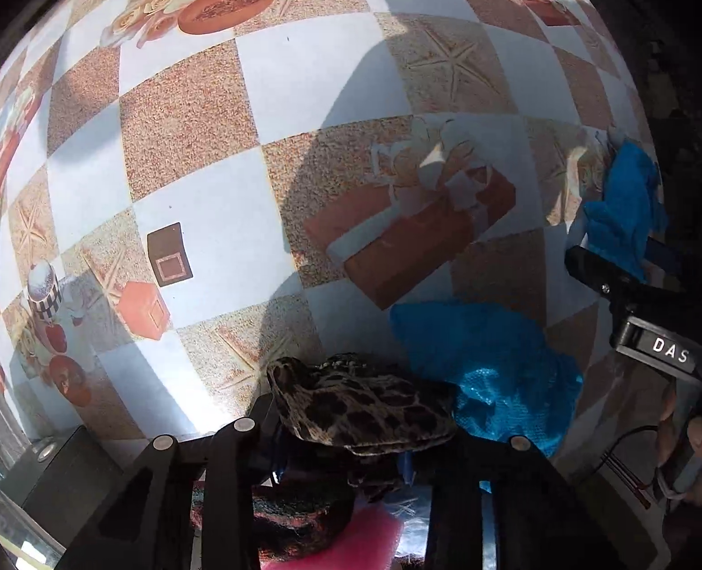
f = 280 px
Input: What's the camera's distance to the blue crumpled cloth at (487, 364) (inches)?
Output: 3.4 in
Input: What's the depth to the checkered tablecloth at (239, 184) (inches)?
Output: 3.9 in
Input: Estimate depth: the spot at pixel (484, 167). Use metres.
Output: 0.112 m
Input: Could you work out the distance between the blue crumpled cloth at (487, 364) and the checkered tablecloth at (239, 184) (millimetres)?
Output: 116 mm
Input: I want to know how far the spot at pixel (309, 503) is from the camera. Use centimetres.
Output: 6.6 cm
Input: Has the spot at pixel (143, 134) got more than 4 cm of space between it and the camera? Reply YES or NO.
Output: YES
